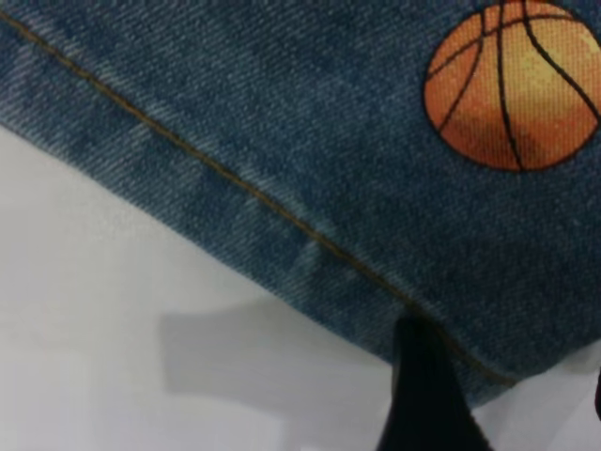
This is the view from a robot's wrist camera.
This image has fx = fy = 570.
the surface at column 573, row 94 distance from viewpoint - 9 cm.
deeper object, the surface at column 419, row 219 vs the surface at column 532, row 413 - The surface at column 532, row 413.
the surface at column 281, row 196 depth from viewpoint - 11 cm.
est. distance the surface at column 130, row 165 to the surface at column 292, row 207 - 3 cm.
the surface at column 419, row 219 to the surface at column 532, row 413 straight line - 6 cm.
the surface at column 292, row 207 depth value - 11 cm.
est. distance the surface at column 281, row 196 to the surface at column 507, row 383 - 6 cm.
